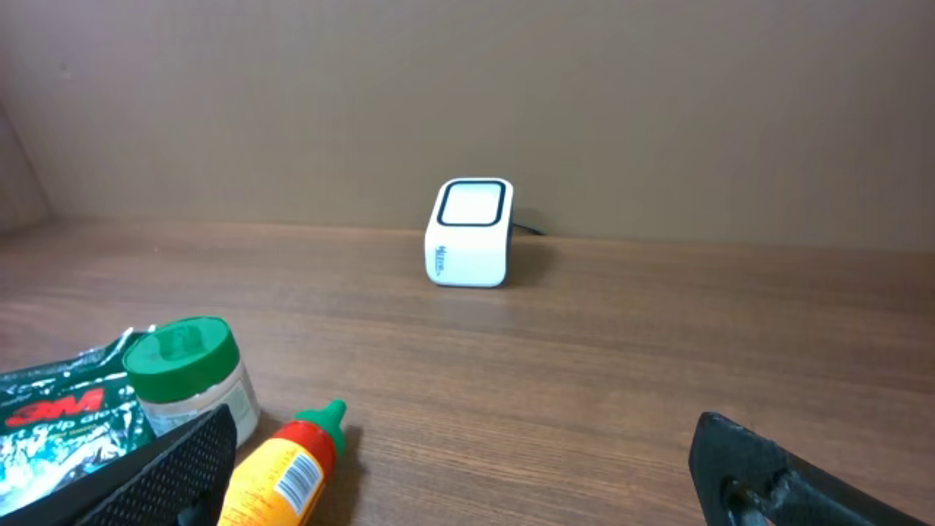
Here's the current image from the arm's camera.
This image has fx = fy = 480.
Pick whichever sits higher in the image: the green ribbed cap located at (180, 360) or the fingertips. The green ribbed cap located at (180, 360)
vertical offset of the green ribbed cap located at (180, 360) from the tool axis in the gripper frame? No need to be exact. Down 0.11 metres
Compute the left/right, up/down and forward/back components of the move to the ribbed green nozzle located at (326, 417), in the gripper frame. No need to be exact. Left 0.09 metres, then down 0.15 metres, then forward 0.17 metres
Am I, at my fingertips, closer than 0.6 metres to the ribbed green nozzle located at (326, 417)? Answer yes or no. Yes
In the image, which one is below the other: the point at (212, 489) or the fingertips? The point at (212, 489)
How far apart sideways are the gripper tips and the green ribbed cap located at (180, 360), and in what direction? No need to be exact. Left 0.18 metres
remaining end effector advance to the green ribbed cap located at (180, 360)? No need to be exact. 0.17 metres
